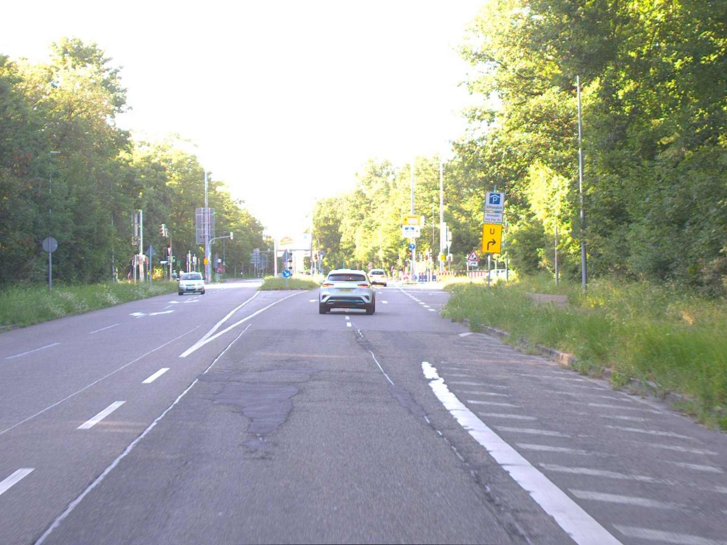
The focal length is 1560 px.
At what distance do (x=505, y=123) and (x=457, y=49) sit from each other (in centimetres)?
418

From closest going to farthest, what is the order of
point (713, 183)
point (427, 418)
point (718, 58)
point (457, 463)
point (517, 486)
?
point (517, 486)
point (457, 463)
point (427, 418)
point (718, 58)
point (713, 183)

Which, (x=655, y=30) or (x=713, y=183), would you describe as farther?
(x=713, y=183)

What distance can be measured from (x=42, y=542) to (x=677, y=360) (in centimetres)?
1236

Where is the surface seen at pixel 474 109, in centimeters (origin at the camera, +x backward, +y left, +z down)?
(-6865, -488, -715)

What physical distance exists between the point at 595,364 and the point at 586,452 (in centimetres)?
989

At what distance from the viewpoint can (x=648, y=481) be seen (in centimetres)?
1193

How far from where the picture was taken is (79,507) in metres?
10.1

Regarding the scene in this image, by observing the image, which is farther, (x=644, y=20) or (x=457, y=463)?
(x=644, y=20)

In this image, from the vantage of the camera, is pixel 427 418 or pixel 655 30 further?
pixel 655 30

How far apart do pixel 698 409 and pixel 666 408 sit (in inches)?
38.7

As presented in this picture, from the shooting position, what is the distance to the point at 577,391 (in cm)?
2071

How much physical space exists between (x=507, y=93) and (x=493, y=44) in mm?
3706

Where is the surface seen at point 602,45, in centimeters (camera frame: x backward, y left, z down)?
(-3631, -557, -526)

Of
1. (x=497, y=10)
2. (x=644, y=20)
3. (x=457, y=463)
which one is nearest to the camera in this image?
(x=457, y=463)

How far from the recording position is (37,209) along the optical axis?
3023 inches

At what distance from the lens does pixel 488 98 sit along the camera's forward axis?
69766 millimetres

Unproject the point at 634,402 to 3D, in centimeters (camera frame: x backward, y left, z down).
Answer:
(-1924, -335, 159)

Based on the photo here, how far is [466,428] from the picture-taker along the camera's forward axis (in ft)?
51.4

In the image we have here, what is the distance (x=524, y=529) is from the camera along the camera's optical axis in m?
9.53

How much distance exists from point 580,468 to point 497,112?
56746 mm

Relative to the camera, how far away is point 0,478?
37.7ft

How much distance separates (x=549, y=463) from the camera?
12918 mm
